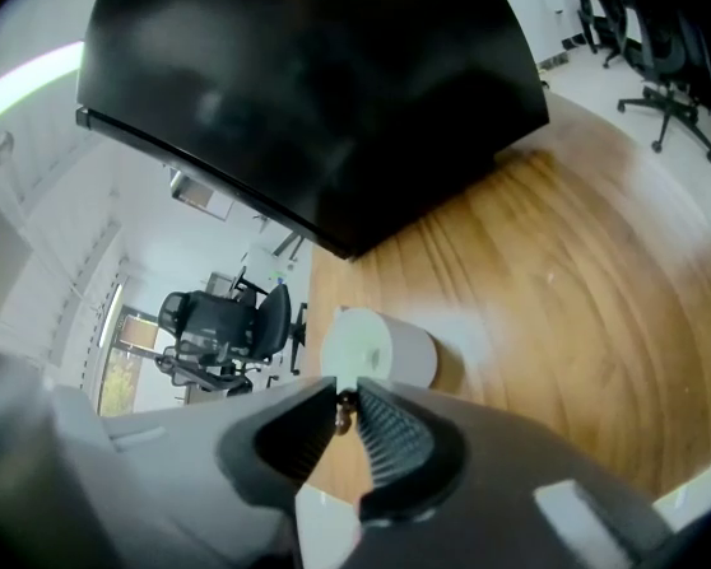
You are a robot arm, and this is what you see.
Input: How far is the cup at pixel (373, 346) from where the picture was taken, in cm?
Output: Depth: 14.3 cm.
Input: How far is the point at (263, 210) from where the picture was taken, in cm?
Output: Depth: 24.2 cm.
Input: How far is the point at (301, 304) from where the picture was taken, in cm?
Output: Depth: 177.0 cm.
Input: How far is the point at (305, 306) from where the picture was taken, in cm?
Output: Depth: 176.5 cm.
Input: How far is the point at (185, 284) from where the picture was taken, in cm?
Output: Depth: 335.1 cm.
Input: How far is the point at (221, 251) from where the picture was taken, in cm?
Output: Depth: 273.0 cm.
